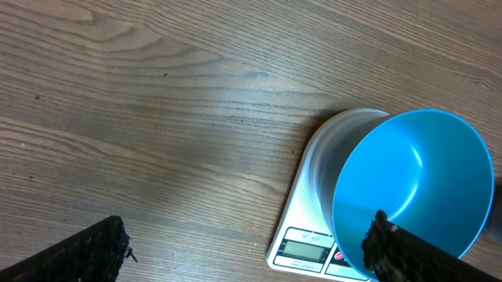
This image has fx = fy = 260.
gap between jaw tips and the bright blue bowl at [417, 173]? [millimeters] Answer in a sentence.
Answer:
From the fingertips, the distance to the bright blue bowl at [417, 173] comes to 276mm.
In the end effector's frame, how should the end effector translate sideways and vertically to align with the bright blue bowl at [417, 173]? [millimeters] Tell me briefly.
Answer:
Go 193mm right and 90mm down.
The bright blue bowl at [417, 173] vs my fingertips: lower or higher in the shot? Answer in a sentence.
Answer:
The bright blue bowl at [417, 173] is higher in the shot.
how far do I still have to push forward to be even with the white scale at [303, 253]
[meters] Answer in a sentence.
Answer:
Along where the gripper points, the separation between its tips and the white scale at [303, 253] is 0.149m.
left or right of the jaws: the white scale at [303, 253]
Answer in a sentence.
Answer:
Relative to the end effector, the white scale at [303, 253] falls on the right.
